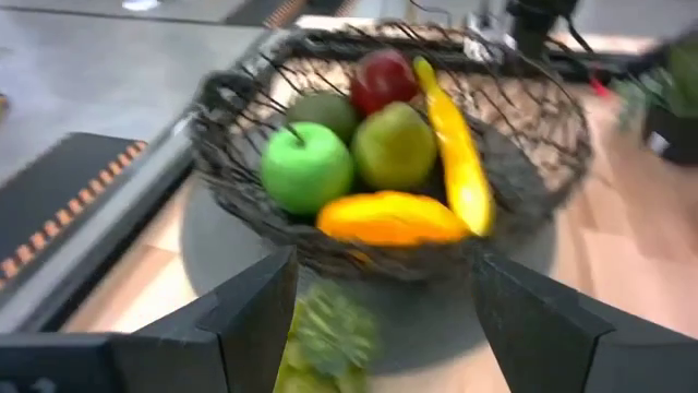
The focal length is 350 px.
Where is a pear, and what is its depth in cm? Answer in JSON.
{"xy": [395, 144], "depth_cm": 29.9}
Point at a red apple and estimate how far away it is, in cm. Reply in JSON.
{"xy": [384, 80], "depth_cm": 35.8}
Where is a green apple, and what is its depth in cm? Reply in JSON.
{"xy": [309, 164], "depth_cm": 27.9}
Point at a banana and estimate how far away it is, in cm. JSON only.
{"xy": [453, 153], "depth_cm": 32.5}
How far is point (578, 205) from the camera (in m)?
0.34
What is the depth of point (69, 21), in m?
2.92
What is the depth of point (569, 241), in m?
0.31
